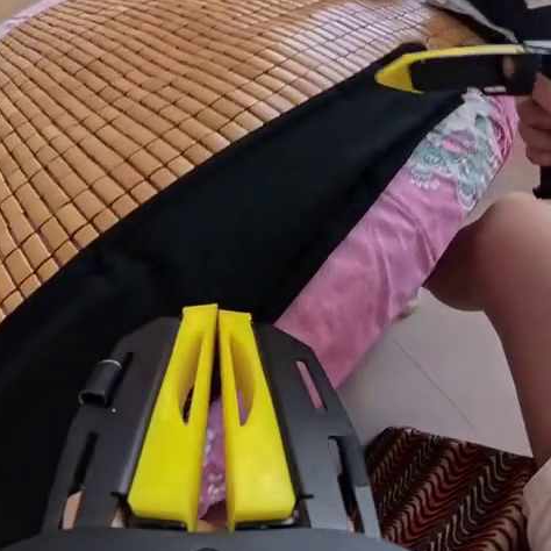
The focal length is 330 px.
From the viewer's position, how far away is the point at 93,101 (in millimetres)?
415

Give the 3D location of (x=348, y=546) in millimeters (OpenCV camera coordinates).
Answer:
(16, 48, 47)

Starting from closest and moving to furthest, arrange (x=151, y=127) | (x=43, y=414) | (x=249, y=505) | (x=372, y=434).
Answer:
(x=249, y=505) < (x=43, y=414) < (x=151, y=127) < (x=372, y=434)

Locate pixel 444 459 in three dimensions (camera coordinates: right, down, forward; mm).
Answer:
(288, 286, 448)

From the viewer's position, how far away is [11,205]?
0.328m

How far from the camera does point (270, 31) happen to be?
0.502m

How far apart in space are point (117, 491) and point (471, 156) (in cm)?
54.8

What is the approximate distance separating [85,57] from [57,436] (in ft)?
2.032

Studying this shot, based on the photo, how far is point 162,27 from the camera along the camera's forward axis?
502 millimetres

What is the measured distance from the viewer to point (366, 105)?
16.67 inches

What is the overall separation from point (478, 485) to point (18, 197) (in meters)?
0.730

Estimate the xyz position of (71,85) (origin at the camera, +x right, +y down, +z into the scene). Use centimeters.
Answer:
(-32.4, -33.1, 42.9)

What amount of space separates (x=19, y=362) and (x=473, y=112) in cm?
72.9

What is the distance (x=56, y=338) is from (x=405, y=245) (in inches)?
14.97

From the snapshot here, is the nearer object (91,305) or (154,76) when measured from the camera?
(91,305)

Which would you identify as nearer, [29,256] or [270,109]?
[29,256]

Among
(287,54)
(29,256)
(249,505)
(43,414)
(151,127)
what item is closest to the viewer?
(249,505)

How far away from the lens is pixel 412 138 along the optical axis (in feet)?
1.364

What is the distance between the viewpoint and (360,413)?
83.4 centimetres

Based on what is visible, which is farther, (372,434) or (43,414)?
(372,434)

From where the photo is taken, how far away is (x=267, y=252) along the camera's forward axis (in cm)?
32.2

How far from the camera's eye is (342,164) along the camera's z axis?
371 mm

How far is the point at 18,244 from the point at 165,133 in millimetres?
232
